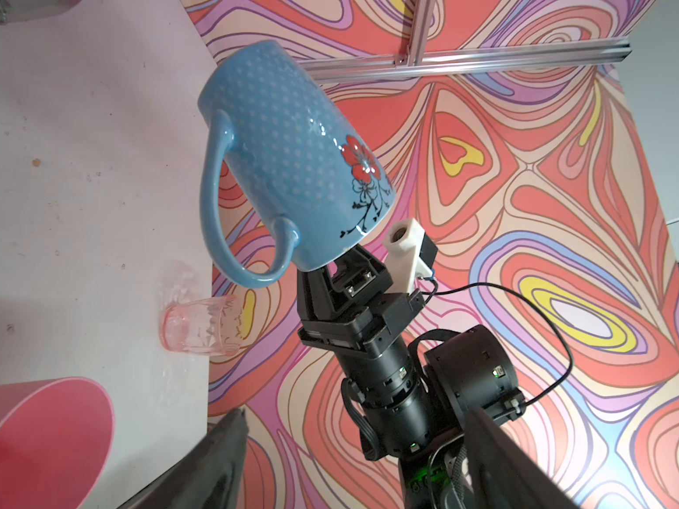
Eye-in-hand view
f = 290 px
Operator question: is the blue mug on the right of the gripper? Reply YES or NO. NO.
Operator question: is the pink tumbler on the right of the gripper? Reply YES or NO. NO.
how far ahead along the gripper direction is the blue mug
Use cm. 9.1 centimeters or so.
